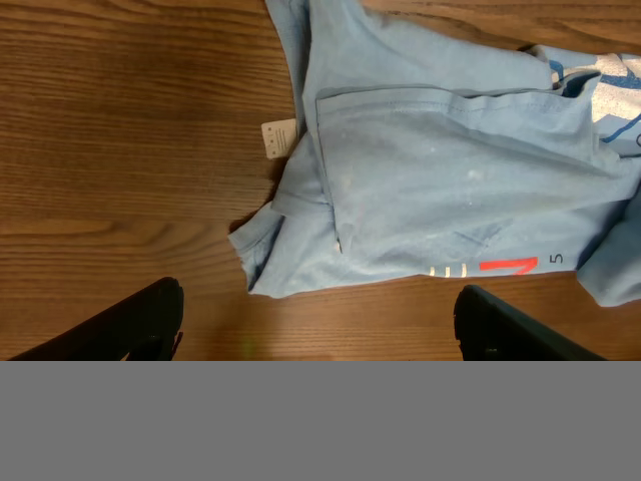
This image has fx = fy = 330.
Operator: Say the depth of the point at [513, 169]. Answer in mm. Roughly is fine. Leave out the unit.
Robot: 226
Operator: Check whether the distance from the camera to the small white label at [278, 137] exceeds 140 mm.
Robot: Yep
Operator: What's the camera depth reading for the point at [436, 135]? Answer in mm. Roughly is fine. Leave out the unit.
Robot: 214
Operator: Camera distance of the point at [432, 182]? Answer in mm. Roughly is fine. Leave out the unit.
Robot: 228
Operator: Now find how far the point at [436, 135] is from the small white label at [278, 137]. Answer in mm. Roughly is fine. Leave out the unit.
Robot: 106
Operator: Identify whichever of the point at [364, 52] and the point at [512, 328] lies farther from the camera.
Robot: point at [364, 52]
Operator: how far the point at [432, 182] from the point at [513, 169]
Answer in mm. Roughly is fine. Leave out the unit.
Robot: 57
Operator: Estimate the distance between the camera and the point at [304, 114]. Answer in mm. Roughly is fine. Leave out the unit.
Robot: 218
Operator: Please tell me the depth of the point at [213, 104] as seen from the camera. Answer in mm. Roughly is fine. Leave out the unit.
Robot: 212
